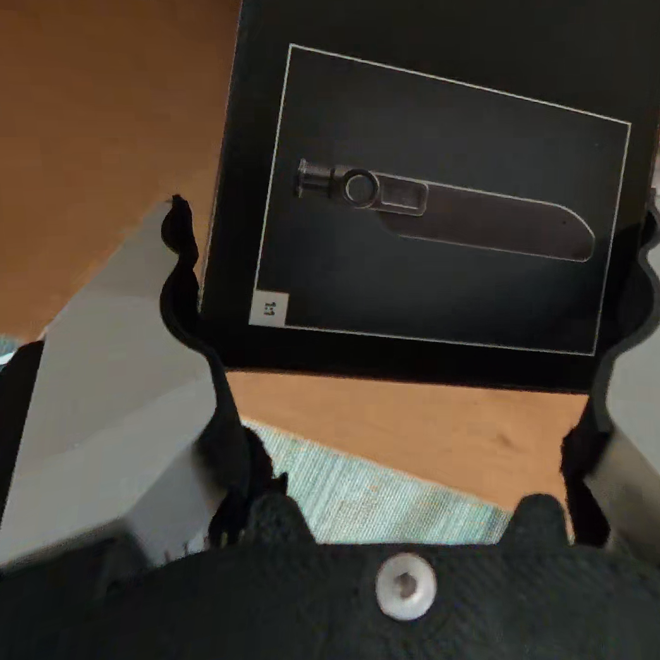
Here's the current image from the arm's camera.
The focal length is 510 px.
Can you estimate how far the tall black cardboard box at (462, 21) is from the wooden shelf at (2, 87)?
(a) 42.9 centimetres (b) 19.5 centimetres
b
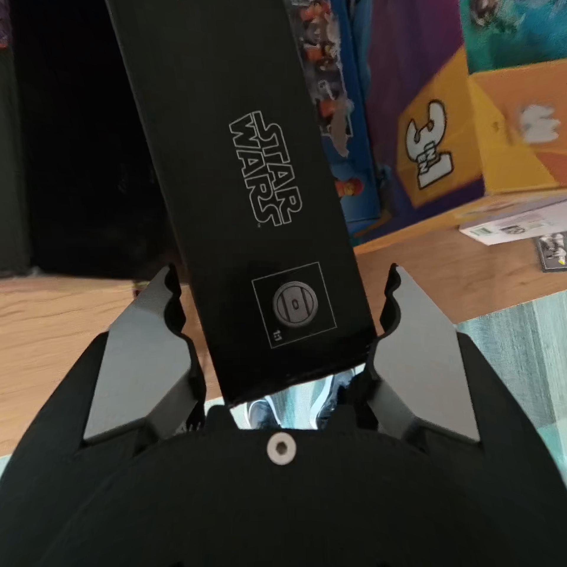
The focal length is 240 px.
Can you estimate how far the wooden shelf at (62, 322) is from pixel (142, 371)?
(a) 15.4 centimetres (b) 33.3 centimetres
b
